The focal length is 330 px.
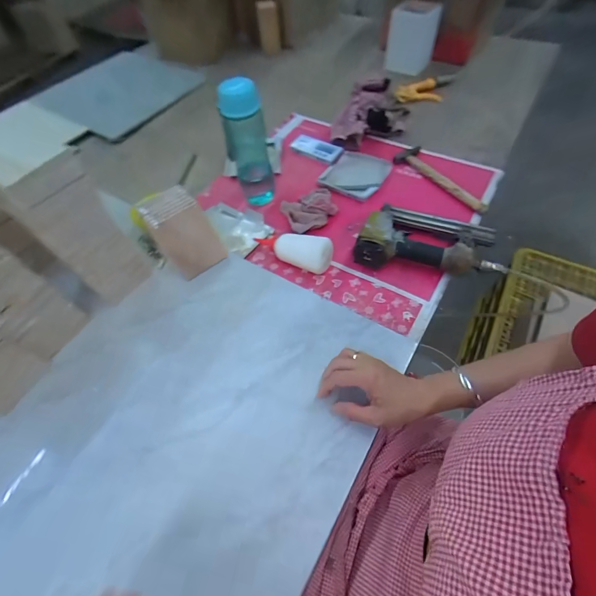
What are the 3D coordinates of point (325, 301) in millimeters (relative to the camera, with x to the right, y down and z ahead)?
(46, 6, 551)

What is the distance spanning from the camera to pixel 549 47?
3.400 feet

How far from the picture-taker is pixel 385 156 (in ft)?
2.746

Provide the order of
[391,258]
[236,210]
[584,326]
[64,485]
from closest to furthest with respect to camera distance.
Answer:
[584,326] → [64,485] → [391,258] → [236,210]

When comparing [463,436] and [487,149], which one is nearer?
[463,436]

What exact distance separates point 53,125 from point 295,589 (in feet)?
3.926

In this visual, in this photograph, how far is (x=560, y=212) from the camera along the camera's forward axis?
1.730 metres

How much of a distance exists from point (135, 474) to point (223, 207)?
1.713ft

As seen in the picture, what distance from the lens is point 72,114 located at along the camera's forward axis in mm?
959

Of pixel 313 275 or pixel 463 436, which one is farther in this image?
pixel 313 275

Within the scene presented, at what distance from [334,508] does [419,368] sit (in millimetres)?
564

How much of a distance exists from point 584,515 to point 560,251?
2.119 m

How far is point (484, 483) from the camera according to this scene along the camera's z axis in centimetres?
22.4

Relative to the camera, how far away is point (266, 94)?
40.90 inches

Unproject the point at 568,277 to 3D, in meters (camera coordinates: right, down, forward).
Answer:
(0.851, -0.064, 1.024)

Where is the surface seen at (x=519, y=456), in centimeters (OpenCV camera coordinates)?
(14.2, 10.2, 20.9)

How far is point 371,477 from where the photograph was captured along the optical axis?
1.576 feet

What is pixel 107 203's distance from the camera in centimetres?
72.0

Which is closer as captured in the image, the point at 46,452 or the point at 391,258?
the point at 46,452

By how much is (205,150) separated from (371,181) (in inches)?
22.51

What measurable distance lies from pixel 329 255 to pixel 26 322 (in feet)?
1.556

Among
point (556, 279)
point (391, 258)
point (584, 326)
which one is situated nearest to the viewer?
point (584, 326)

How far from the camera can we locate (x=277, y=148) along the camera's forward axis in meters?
0.830
